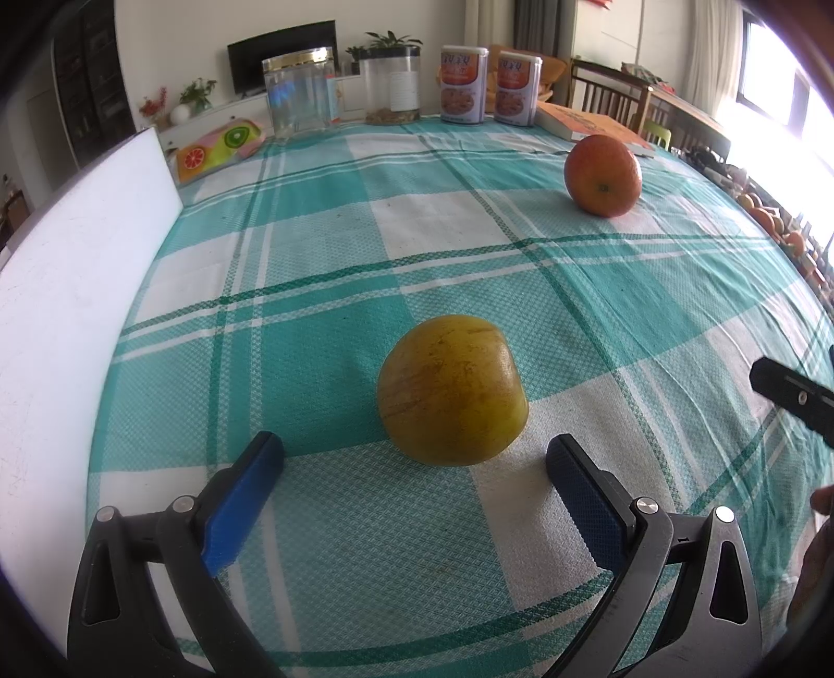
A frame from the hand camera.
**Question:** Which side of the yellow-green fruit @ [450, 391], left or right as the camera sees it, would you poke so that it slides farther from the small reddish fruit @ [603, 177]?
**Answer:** right

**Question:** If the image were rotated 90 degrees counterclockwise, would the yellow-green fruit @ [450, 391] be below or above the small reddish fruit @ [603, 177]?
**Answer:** below

